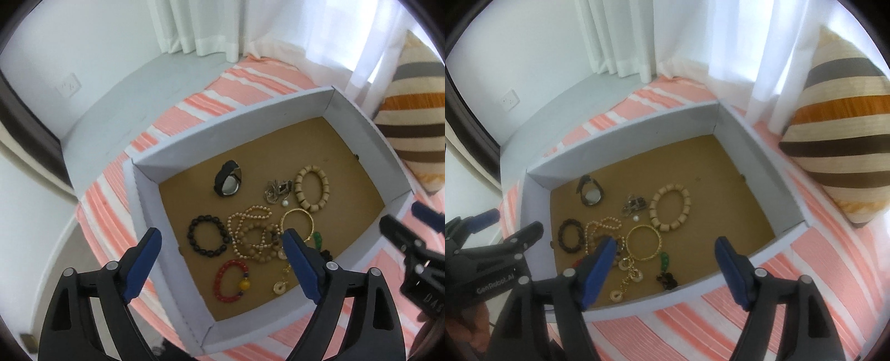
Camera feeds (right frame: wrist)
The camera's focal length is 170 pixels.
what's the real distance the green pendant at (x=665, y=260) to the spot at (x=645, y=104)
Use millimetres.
459
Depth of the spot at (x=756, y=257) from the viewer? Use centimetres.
18.1
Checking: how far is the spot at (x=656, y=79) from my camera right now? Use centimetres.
57.6
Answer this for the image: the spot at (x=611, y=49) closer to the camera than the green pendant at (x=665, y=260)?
no
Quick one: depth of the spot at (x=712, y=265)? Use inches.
10.6
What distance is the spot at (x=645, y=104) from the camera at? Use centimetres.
49.4
